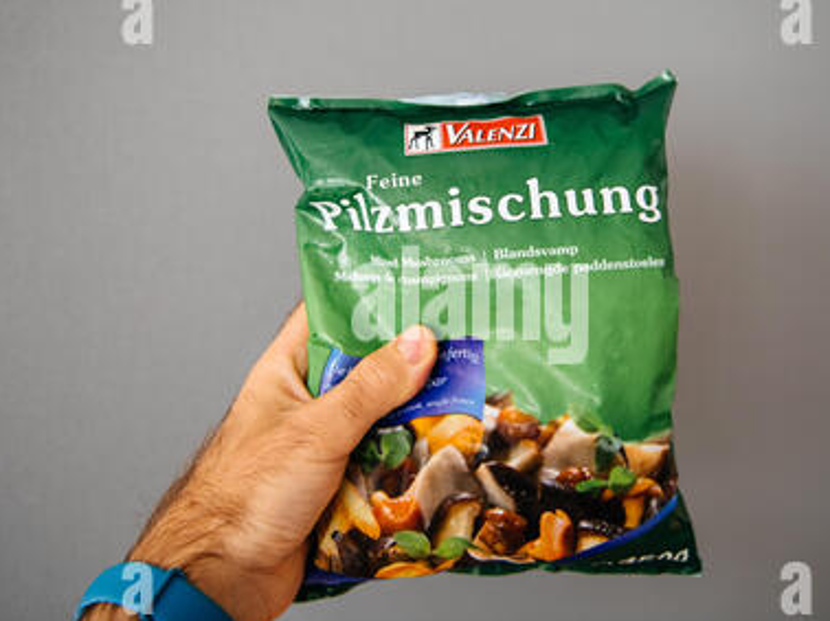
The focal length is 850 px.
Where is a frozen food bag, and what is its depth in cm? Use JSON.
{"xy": [501, 323], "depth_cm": 37.2}
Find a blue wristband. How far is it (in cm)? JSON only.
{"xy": [161, 602], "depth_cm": 36.8}
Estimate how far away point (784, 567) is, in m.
0.507
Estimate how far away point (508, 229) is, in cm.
37.1
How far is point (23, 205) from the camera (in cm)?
52.6
